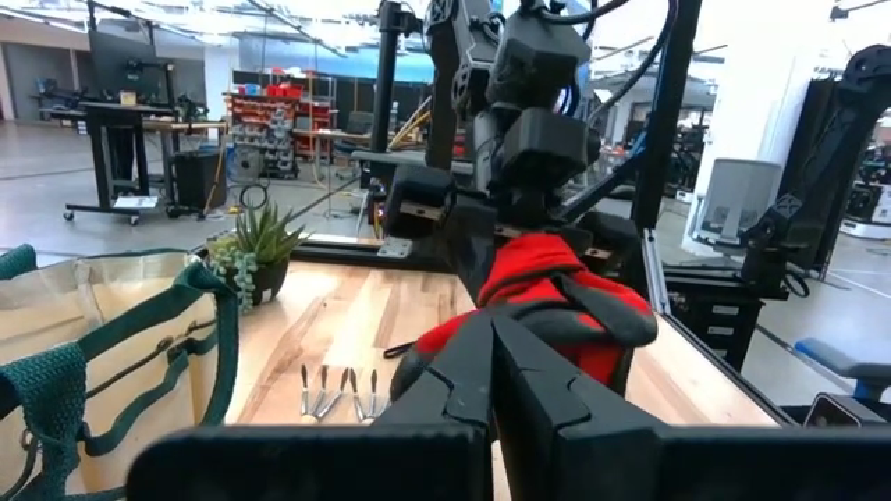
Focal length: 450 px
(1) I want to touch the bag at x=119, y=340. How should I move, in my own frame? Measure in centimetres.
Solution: 16.6 cm to the left, 5.4 cm down, 8.6 cm forward
